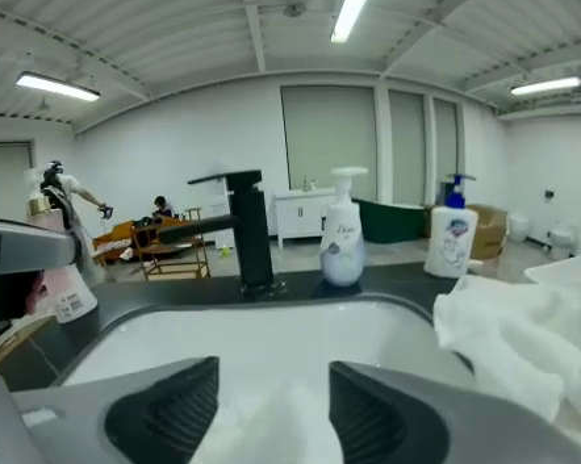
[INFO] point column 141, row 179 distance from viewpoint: 3034 mm
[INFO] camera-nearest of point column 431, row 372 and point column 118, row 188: point column 431, row 372
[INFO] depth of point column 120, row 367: 164 mm
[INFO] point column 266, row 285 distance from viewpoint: 296 mm
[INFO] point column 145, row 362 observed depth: 185 mm
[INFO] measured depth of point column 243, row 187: 257 mm
